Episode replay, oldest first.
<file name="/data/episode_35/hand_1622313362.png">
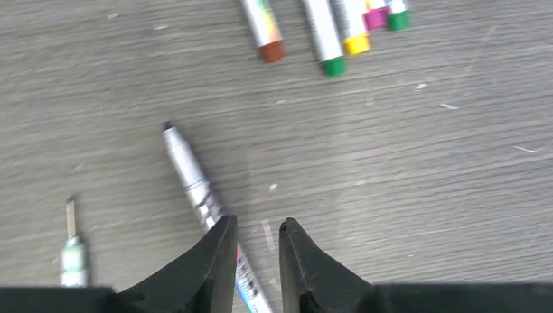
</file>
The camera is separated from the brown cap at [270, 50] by 7.0 in.
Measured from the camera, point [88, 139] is 7.1 in away.
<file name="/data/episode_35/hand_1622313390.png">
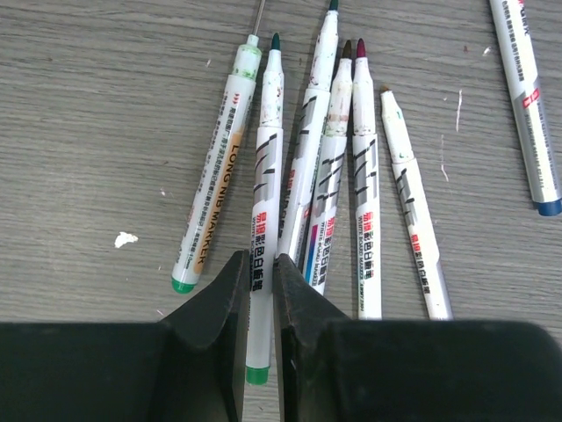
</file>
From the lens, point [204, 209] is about 6.0 in away.
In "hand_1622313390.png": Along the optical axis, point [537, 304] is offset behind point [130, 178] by 1.2 in.
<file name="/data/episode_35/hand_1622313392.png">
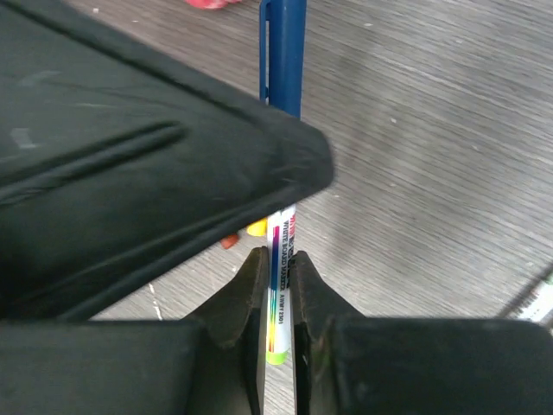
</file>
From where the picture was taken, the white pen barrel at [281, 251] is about 5.1 in away.
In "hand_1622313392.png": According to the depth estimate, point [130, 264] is 2.9 in from the camera.
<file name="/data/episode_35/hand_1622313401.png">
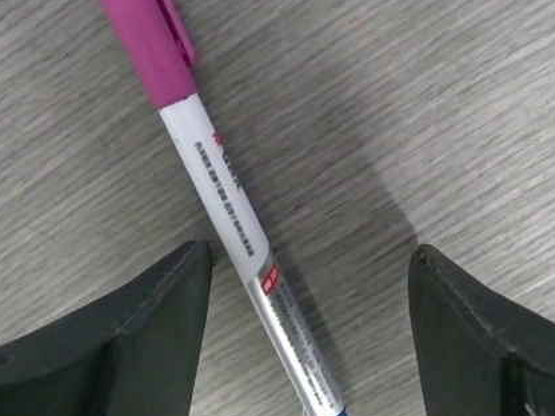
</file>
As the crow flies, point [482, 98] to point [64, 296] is 4.7 in.
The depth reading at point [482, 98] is 5.4 in.
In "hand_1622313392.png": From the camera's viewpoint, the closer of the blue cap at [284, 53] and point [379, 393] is point [379, 393].
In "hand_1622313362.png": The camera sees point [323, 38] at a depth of 7.0 in.
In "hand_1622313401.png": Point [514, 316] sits 3.6 in from the camera.
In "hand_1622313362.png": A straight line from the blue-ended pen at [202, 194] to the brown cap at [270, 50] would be 2.9 in long.
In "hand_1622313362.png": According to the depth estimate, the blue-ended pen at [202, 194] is 7.4 in from the camera.
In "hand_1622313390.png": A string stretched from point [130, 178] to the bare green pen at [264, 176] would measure 2.3 in.
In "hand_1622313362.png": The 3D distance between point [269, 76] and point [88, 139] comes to 3.5 in.
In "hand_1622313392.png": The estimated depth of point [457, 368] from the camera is 1.2 in.
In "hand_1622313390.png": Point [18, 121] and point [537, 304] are 9.8 in apart.
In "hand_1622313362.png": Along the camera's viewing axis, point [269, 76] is 7.3 in out.
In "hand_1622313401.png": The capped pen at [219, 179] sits 5.4 in from the camera.
